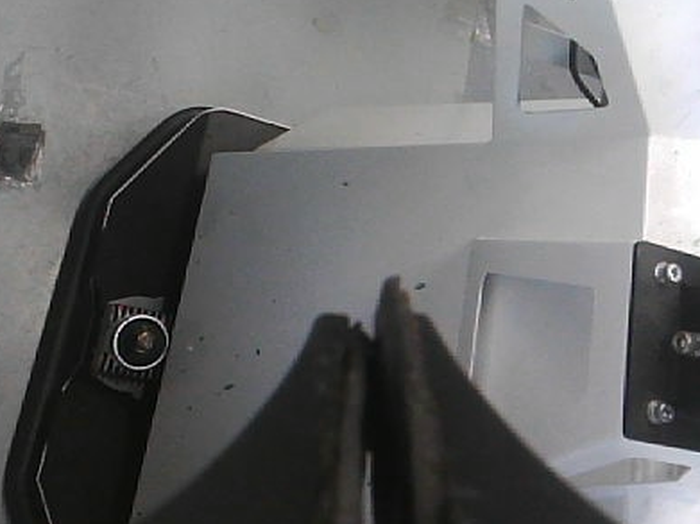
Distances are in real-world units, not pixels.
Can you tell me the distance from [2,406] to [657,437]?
76.7cm

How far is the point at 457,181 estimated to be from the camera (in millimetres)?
575

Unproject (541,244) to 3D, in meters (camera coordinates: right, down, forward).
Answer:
(0.092, -0.009, 0.418)

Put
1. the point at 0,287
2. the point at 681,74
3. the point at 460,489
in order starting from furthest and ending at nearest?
the point at 0,287 → the point at 681,74 → the point at 460,489

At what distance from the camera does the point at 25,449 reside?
872mm

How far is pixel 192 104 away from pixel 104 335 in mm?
333

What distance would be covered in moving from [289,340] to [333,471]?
59.7cm

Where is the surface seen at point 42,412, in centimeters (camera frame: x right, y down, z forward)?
(-29.3, 14.2, 87.1)

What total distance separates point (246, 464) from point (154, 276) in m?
0.804

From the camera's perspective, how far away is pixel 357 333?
0.120 meters

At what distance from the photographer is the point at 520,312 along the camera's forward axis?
48.9 centimetres

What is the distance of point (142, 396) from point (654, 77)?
1.874 ft

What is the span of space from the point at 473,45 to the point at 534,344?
2.795 ft

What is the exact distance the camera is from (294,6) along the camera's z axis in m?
1.121

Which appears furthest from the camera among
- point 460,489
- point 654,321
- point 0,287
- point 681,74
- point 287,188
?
point 0,287

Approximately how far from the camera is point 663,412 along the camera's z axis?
0.311 metres

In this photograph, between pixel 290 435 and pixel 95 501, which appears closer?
pixel 290 435

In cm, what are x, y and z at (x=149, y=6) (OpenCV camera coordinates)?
(-23.8, -30.3, 102.8)

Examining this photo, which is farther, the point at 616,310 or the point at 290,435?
the point at 616,310

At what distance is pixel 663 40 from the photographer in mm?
438

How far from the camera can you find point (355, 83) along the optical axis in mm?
1152

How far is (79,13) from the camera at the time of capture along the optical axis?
0.987 m
